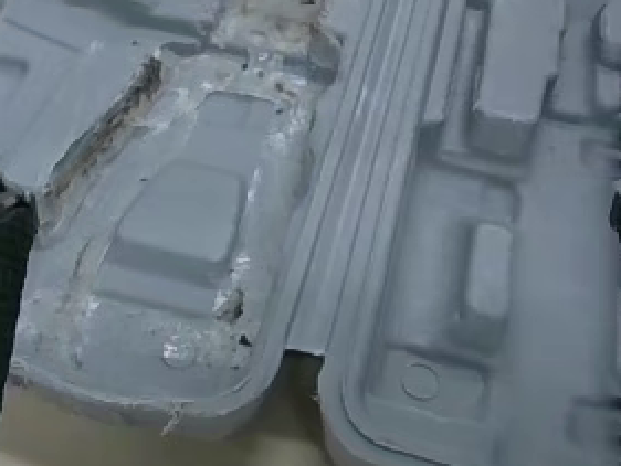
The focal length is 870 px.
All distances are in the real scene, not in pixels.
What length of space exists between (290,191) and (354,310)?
1.53 inches

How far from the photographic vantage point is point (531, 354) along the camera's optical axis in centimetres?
18.5

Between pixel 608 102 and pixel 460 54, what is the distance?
0.04 meters

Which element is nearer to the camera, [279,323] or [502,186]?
[279,323]

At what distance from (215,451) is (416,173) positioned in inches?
3.12

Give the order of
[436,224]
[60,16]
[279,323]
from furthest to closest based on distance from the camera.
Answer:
[60,16] > [436,224] > [279,323]

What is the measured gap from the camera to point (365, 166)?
20.5 centimetres

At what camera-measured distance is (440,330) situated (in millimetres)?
184

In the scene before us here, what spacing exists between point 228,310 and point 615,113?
11.4cm

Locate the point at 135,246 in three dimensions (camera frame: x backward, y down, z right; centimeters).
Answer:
(-19.3, 0.3, -3.9)

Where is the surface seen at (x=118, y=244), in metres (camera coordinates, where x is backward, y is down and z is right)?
(-0.193, 0.002, -0.043)

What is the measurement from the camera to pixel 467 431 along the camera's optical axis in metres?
0.17

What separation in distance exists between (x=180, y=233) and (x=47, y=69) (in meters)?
0.07

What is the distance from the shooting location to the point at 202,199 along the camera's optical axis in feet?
0.66

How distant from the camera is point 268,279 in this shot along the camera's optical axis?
19.0 cm

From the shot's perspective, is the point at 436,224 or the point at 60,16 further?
the point at 60,16

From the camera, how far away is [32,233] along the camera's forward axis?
0.10 metres

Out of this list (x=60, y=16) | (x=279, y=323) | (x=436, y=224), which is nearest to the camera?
(x=279, y=323)

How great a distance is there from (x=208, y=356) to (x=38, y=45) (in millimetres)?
106

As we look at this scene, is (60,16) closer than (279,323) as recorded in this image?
No

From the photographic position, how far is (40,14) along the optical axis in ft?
0.77

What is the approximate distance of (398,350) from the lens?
0.18 meters

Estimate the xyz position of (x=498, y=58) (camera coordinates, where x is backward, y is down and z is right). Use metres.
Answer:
(-0.228, -0.047, 0.049)
